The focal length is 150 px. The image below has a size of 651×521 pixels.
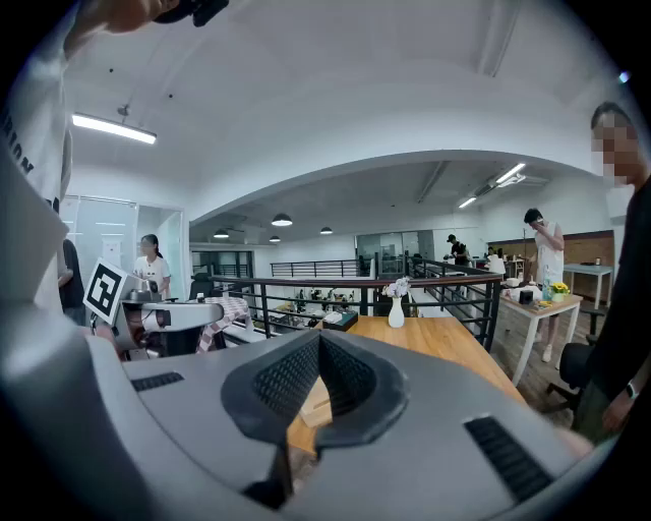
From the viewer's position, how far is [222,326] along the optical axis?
117.5 centimetres

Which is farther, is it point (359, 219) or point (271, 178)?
point (359, 219)

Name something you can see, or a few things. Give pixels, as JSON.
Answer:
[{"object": "container", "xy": [317, 404]}]

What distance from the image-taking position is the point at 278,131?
1683 mm

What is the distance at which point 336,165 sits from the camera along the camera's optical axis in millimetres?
1426

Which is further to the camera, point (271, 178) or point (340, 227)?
point (340, 227)

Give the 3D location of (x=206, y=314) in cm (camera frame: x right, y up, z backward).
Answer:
(-15.6, -7.8, -17.2)

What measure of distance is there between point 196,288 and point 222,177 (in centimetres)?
191.6

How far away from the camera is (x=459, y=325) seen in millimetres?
785

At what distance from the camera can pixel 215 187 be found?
2.24 m

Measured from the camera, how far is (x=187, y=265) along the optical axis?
101.73 inches

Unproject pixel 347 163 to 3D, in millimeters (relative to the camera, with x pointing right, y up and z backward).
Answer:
(246, 930, -1387)

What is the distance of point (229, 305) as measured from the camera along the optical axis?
153.0 cm

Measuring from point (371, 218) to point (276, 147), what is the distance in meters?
4.99

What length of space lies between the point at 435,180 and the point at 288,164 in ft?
14.40

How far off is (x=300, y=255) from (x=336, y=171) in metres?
6.52

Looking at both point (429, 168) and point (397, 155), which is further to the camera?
point (429, 168)

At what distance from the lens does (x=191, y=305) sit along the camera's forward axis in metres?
0.16
